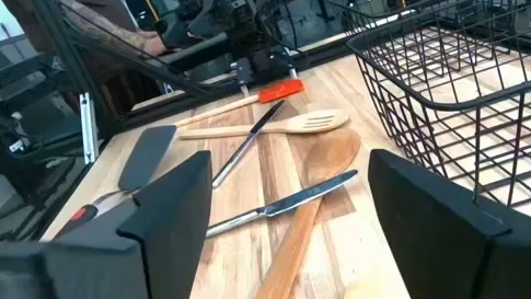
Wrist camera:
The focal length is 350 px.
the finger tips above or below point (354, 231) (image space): above
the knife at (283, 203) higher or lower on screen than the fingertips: lower
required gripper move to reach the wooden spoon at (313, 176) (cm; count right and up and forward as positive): (4.4, -15.8, 23.8)
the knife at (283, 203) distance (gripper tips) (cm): 26.0
